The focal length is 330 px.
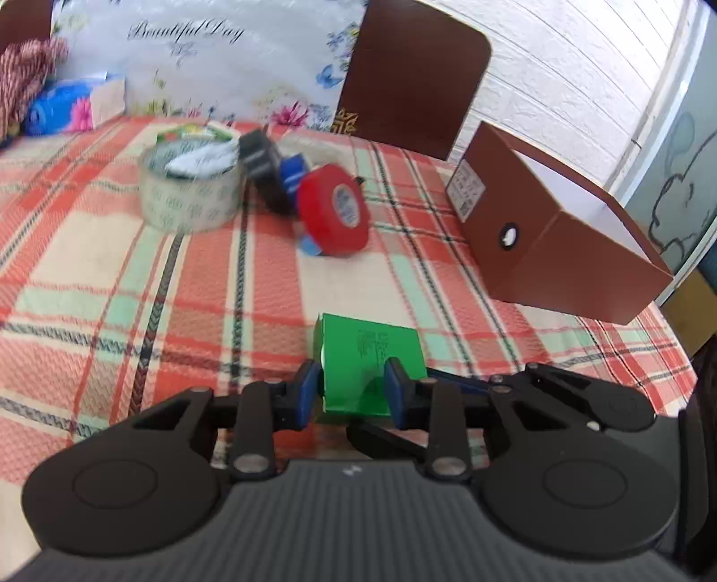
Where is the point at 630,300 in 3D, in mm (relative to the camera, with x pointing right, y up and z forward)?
(341, -13, 299)

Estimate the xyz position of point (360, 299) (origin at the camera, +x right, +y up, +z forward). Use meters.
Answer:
(0.008, -0.007, 0.234)

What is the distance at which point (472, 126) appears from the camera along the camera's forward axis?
51.1 centimetres

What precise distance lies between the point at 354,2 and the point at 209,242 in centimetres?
37.9

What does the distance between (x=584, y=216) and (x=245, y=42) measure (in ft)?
1.84

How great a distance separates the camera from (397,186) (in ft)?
1.24

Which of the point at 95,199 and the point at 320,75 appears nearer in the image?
the point at 95,199

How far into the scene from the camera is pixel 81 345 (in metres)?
0.14

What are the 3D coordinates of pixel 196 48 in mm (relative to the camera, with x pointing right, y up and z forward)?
(-207, 326, 328)

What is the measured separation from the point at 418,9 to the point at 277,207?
0.37 meters

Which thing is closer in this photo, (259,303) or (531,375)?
(531,375)

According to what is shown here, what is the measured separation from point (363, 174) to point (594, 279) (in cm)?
28.1

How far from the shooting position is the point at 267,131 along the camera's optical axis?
38.9cm

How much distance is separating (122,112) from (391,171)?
403 millimetres

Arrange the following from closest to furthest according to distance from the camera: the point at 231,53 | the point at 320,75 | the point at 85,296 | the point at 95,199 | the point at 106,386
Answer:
the point at 106,386
the point at 85,296
the point at 95,199
the point at 231,53
the point at 320,75

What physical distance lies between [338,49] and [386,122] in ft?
0.46

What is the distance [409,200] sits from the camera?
1.192ft

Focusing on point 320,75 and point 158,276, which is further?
point 320,75

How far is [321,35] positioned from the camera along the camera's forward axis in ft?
1.16

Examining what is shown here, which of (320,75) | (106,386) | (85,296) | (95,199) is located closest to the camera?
(106,386)

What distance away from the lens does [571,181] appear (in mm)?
382

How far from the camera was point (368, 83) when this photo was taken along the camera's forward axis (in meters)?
0.41

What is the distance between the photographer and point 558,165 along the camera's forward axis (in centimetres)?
36.6
